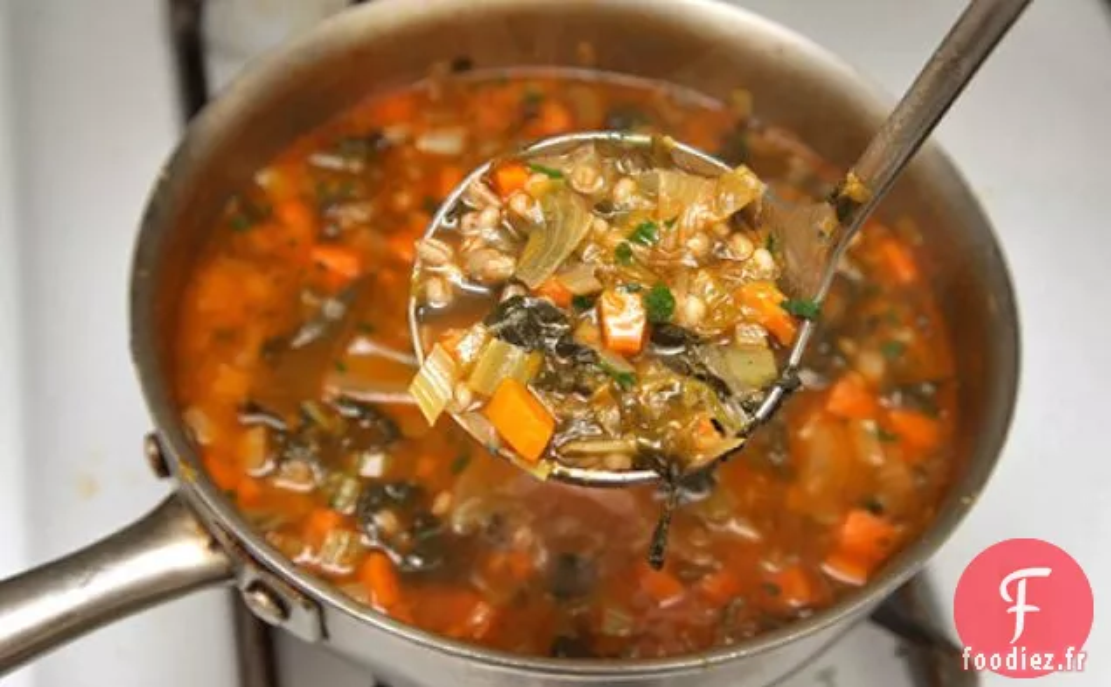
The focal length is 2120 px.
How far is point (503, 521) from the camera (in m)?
0.493
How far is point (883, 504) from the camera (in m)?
0.501
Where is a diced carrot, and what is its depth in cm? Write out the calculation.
Location: (521, 418)
Opposite edges: (498, 385), (542, 453)
Apparent size = sqrt((542 - 498)**2 + (453 - 385)**2) = 81 px
Real size ~ 1.7 cm
Distance from the camera = focal length * real size / apparent size = 2120 * 1.7 / 81 = 44.5 cm
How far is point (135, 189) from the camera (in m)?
0.564
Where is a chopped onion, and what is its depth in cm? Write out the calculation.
Location: (554, 236)
Opposite edges: (526, 284), (577, 194)
Apparent size = sqrt((577 - 526)**2 + (284 - 194)**2) = 103 px
Real size ~ 2.3 cm
Distance from the camera = focal length * real size / apparent size = 2120 * 2.3 / 103 = 47.3 cm
